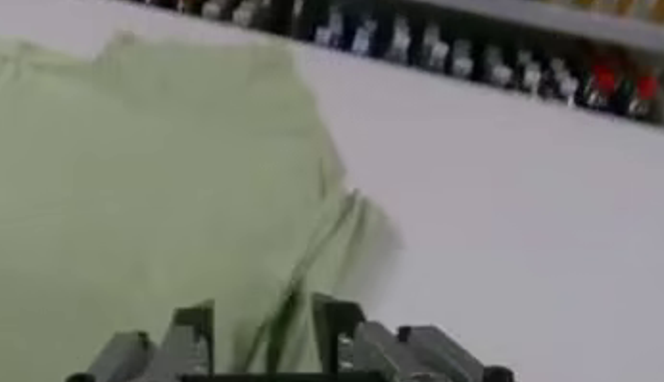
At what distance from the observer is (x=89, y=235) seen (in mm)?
338

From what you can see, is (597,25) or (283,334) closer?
(283,334)

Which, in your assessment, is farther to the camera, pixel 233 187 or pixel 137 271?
pixel 233 187

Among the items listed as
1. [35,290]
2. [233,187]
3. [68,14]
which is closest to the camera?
[35,290]

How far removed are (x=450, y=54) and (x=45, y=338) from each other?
1272mm

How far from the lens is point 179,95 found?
49.7 centimetres

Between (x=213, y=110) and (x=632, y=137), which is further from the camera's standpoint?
(x=632, y=137)

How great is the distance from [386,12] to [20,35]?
1106mm

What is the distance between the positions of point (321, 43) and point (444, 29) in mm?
325

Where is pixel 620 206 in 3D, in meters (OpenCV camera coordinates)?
(0.213, 0.011, 0.505)

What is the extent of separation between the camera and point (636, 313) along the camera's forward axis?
1.304 feet

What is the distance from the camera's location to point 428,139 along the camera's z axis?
20.76 inches

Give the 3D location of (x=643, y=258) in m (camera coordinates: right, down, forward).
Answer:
(0.204, 0.044, 0.450)

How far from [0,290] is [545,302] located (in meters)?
0.298

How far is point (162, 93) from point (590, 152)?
0.364 meters

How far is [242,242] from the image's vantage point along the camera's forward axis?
0.364m

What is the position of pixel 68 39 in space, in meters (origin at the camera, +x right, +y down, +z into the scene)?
(-0.234, -0.134, 0.537)

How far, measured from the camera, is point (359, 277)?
14.36 inches

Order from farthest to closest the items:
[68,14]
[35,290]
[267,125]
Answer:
1. [68,14]
2. [267,125]
3. [35,290]

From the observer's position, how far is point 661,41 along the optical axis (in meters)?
1.316

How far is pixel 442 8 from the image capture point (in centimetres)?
149.6

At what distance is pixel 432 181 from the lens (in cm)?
47.2

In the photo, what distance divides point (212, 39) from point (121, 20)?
0.297ft
